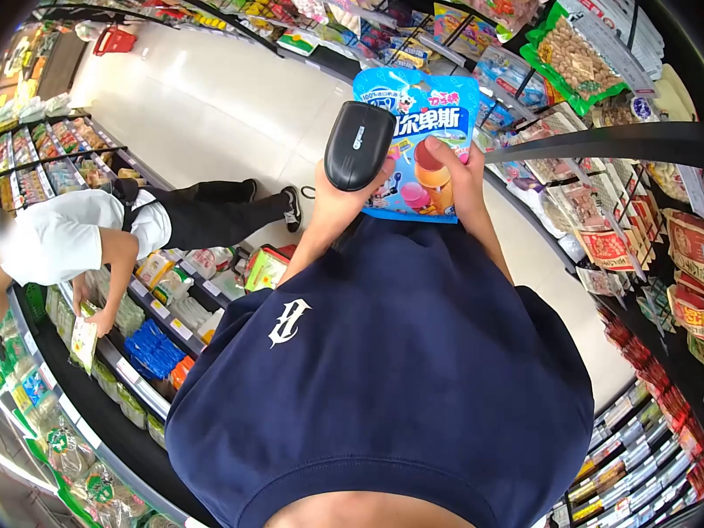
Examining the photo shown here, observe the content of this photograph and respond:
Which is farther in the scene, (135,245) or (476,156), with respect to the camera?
(135,245)

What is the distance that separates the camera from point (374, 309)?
266 millimetres

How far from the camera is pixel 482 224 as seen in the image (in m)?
0.337

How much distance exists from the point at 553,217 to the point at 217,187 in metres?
1.579

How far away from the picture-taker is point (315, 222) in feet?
1.112

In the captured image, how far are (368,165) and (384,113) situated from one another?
2.45 inches

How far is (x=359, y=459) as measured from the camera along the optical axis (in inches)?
5.38

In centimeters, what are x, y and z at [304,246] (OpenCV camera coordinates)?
(-6.2, -2.3, 35.4)

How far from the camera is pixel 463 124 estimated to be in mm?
287

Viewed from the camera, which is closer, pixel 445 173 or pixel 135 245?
pixel 445 173

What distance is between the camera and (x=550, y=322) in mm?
270

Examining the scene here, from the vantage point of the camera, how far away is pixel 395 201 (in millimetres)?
357

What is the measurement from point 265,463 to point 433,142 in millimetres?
360

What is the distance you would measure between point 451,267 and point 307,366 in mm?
177

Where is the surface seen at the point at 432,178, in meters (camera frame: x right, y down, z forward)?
(0.103, -0.111, 0.327)

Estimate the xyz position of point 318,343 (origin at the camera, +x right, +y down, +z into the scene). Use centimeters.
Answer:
(-2.9, 6.9, 22.8)

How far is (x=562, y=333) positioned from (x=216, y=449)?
1.269 ft

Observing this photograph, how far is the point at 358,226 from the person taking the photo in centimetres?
50.2

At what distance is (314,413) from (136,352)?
103.0cm

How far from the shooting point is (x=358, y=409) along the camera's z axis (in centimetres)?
16.5
